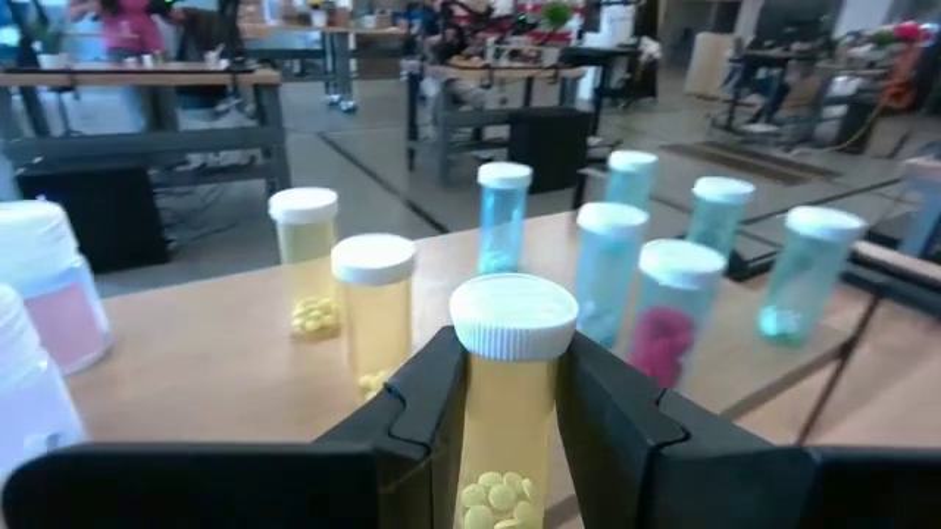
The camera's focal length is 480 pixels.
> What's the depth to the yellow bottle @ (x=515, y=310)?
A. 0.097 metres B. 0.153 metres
A
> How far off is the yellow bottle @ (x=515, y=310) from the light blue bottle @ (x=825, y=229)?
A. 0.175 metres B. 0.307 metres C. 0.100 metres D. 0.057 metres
A
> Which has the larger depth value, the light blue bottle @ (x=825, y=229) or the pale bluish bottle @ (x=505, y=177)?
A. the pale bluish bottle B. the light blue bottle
A
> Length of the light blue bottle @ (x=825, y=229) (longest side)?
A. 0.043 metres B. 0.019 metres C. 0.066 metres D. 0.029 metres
C
